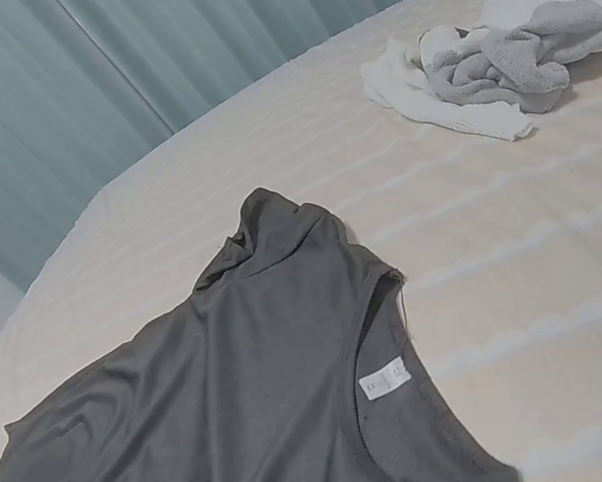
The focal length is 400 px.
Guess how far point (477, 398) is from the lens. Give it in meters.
Roughly 0.209m from the viewpoint.
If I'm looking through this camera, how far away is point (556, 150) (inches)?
Point (556, 150) sits about 13.1in away.
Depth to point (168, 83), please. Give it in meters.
Its depth is about 1.662m.
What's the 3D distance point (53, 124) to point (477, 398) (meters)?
roughly 2.119m
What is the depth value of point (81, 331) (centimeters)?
I'd say 60.1cm.
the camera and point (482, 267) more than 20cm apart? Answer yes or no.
Yes
